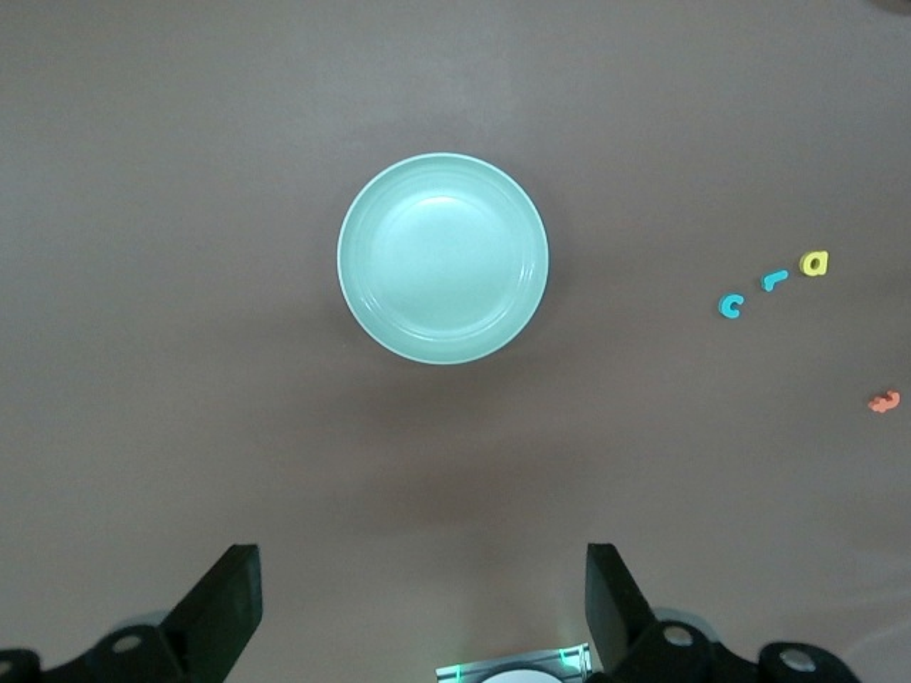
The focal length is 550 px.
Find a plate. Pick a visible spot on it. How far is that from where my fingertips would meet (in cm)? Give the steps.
Where the fingertips would meet: pixel (425, 556), depth ≈ 16.4 cm
Plate: pixel (441, 241), depth ≈ 52.9 cm
Ahead = object depth - fingertip depth = 52.9 - 16.4 = 36.5 cm
Right of the fingertips ≈ -0.7 cm
Down from the fingertips ≈ -16.4 cm
Straight-line distance = sqrt(ahead^2 + right^2 + down^2) = sqrt(36.5^2 + (-0.7)^2 + (-16.4)^2) = 40.0 cm
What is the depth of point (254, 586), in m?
0.15
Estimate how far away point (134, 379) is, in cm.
55.2
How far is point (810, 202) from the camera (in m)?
0.55
